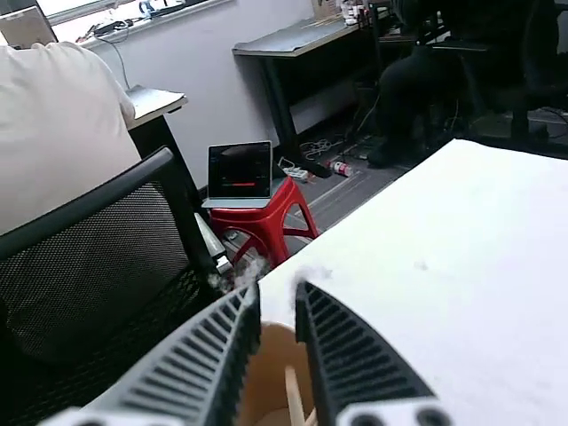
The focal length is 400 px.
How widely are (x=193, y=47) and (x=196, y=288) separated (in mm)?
1798

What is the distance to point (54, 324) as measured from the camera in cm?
61.9

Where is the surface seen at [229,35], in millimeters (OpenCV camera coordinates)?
(-318, -1019, 2305)

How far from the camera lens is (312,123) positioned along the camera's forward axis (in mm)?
2718

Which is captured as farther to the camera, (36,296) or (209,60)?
(209,60)

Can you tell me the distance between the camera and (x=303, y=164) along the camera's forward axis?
8.363 ft

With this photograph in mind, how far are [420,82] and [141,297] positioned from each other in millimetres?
1667

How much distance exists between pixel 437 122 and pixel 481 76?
585mm

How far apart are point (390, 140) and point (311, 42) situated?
0.734 metres

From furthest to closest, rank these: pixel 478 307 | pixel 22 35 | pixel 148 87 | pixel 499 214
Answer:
pixel 148 87
pixel 22 35
pixel 499 214
pixel 478 307

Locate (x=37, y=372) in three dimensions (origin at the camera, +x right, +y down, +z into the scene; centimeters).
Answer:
(-42.0, 27.0, 68.1)

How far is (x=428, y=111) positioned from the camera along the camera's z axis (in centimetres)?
221.2

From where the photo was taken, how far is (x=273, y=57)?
217.8 centimetres

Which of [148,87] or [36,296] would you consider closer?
[36,296]

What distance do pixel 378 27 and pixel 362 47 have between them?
0.420m

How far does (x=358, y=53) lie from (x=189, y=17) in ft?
3.522

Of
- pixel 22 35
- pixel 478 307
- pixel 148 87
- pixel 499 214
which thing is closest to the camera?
pixel 478 307

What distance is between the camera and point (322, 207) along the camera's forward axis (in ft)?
7.233

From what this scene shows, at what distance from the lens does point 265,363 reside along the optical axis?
0.828 feet

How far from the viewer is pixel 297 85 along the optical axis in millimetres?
2443

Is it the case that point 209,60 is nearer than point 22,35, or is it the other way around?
point 22,35

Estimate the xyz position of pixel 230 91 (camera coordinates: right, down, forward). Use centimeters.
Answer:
(-32.7, -73.0, 240.2)

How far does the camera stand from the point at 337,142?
2.732 metres
